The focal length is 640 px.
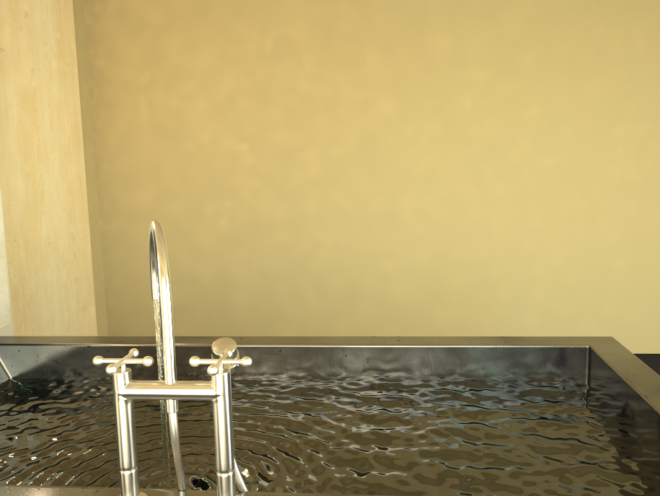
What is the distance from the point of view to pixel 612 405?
65.7 inches

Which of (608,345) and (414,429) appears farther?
(608,345)

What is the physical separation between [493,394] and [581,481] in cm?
49

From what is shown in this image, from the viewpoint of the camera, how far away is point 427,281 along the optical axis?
430 cm

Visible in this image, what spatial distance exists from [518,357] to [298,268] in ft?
8.56

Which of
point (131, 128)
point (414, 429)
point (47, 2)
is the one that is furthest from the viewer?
point (131, 128)

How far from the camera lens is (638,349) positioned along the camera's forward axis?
13.8ft

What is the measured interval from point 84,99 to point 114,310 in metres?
1.48

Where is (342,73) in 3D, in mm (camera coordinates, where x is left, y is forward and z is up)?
(-85, 4174, 1143)

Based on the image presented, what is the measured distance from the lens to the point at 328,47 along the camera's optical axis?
13.7 ft

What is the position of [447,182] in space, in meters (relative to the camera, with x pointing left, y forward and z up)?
(-0.77, 4.20, 0.43)

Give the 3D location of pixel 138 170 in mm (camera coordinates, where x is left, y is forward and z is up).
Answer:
(1327, 4407, 534)

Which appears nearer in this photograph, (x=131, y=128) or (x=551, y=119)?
(x=551, y=119)

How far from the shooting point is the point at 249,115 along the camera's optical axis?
14.0 ft

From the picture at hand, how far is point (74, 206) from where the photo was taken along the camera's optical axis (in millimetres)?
4115

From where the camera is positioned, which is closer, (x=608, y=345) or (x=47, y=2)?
(x=608, y=345)

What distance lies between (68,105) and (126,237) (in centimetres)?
97

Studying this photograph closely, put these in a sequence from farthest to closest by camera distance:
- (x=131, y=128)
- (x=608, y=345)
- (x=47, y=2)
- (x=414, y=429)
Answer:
(x=131, y=128) → (x=47, y=2) → (x=608, y=345) → (x=414, y=429)

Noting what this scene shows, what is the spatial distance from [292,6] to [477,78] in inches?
50.6

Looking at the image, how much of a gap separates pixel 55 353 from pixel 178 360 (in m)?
0.41

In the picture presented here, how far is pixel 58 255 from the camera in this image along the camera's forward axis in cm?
391

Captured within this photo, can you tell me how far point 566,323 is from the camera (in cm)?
424

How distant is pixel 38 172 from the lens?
146 inches
